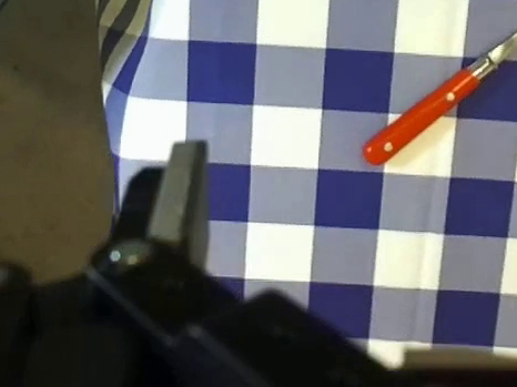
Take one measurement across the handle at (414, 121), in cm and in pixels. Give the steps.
True size ~ 8.9 cm
Opposite edges: (366, 160), (475, 74)
Apparent size = sqrt((475 - 366)**2 + (160 - 74)**2) = 139 px
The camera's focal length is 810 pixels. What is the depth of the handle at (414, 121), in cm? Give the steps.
Depth = focal length * true size / apparent size = 810 * 8.9 / 139 = 51.9 cm
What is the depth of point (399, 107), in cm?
53.3
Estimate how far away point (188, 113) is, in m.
0.534
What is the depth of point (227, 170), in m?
0.543
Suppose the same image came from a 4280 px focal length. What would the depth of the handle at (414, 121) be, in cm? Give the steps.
Depth = focal length * true size / apparent size = 4280 * 8.9 / 139 = 274.0 cm
